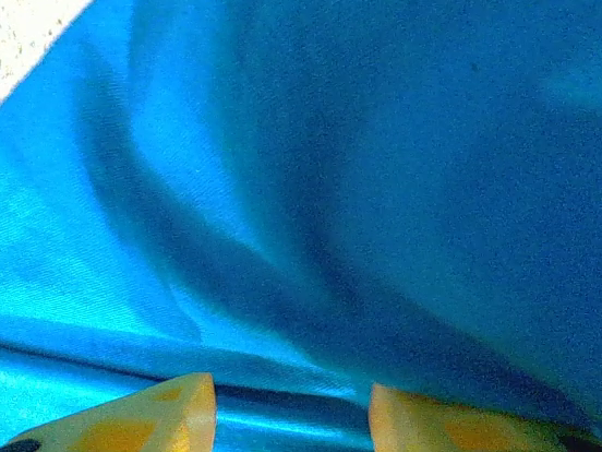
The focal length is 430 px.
Q1. Are the camera and the spot at (426, 189) separated by more than 0.05 metres? Format: JSON
A1. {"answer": true}

Q2. Does the spot at (525, 179) lie beyond 0.1 metres of the camera? Format: JSON
A2. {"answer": false}

Q3. Can you tell how far the spot at (395, 106) is from the camera, in meters? Format: JSON
A3. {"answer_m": 0.08}

Q4. Can you tell how far the spot at (118, 444) is from the camera, in meters? Format: JSON
A4. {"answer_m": 0.07}

Q5. For the spot at (7, 2) and the spot at (574, 265), whose distance to the camera is larger? Format: JSON
A5. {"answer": "spot at (7, 2)"}

